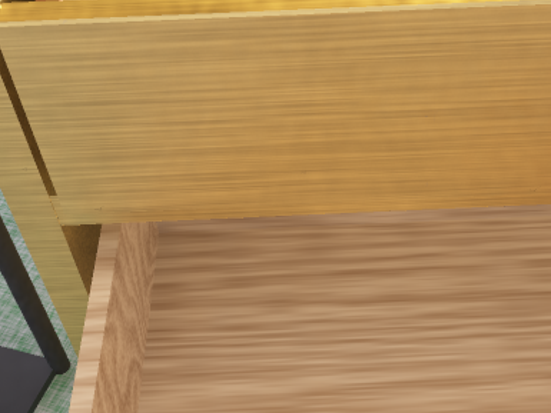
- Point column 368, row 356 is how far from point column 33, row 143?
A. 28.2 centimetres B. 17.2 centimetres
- B.
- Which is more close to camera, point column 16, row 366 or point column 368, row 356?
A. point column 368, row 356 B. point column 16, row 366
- A.
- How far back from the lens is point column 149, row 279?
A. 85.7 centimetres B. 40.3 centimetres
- B.
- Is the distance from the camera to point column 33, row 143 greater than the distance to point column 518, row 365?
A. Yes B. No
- B.
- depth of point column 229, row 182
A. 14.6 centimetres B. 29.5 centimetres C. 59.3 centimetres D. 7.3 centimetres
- B.
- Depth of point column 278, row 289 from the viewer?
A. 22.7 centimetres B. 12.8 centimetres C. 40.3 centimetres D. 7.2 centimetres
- C.
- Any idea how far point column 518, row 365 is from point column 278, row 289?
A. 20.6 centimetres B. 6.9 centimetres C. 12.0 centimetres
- C.
